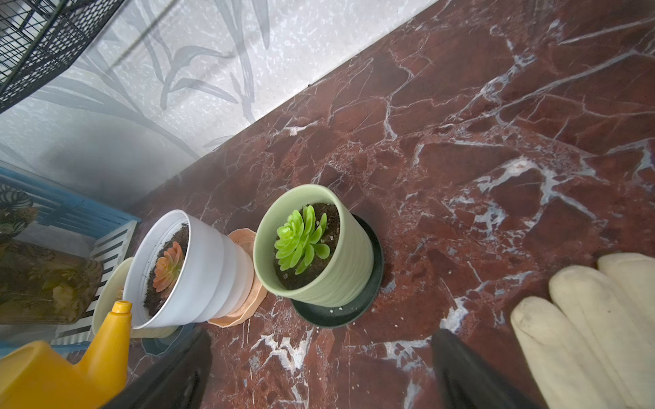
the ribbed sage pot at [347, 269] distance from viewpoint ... 0.204 meters
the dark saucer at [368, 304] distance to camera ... 0.234 meters
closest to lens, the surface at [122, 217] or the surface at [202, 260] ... the surface at [202, 260]
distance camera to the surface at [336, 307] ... 0.260 meters
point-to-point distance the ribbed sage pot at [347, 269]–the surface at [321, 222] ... 0.049 meters
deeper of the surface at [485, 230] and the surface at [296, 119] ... the surface at [296, 119]
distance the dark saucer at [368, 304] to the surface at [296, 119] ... 0.354 meters
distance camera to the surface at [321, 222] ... 0.225 meters
